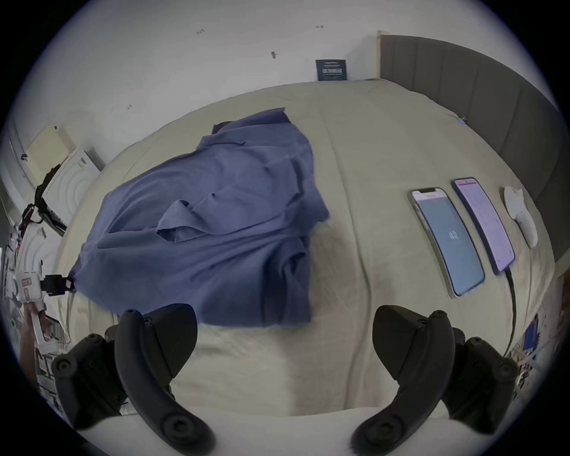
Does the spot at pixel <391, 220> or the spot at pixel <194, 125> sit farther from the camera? Looks like the spot at pixel <194, 125>.
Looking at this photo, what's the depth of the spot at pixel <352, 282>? The camera is 14.3 centimeters from the spot at pixel <352, 282>.
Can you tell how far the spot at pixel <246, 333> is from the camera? The spot at pixel <246, 333> sits about 13.3 centimeters away.
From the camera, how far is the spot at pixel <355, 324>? Roughly 12.3 centimeters from the viewpoint.
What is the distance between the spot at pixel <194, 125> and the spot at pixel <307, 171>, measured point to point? Close to 51.8 centimeters.
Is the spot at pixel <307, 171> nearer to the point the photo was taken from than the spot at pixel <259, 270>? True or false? False.
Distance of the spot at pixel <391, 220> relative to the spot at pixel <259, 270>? Straight line: 15.4 centimeters.
